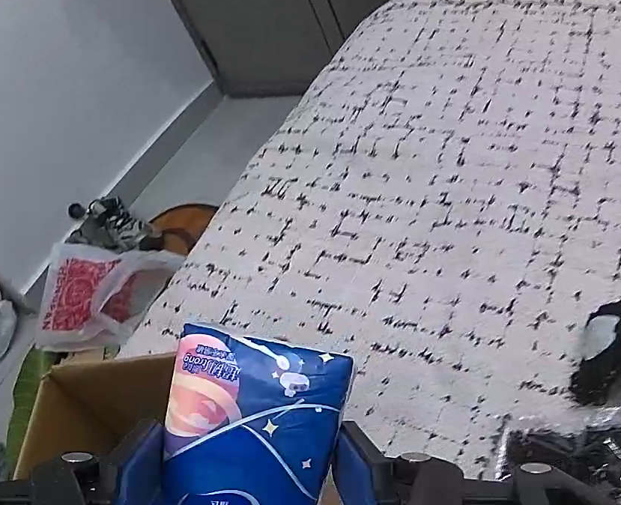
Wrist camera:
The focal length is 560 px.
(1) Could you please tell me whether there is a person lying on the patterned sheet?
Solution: No, there isn't.
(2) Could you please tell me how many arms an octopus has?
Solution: Eight arms
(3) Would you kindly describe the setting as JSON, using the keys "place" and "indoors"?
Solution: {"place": "bedroom", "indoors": true}
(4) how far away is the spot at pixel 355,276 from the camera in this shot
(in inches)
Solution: 15.8 inches
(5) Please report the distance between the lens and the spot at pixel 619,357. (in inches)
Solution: 9.9 inches
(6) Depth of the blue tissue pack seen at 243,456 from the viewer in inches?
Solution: 4.9 inches
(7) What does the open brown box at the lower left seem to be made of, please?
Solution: Cardboard
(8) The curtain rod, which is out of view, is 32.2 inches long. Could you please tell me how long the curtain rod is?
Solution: 32.2 inches
